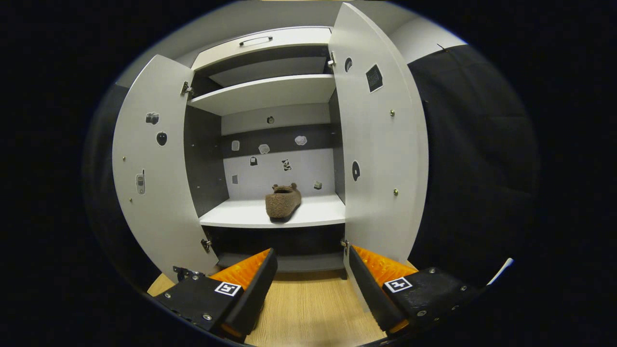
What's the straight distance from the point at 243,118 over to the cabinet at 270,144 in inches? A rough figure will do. 8 inches
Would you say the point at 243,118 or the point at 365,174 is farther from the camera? The point at 243,118
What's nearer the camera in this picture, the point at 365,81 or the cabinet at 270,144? The point at 365,81
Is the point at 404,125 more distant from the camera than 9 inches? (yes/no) No
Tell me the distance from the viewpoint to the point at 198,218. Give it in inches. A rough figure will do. 16 inches
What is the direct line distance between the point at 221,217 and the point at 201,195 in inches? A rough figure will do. 5 inches
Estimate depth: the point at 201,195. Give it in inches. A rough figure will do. 17 inches
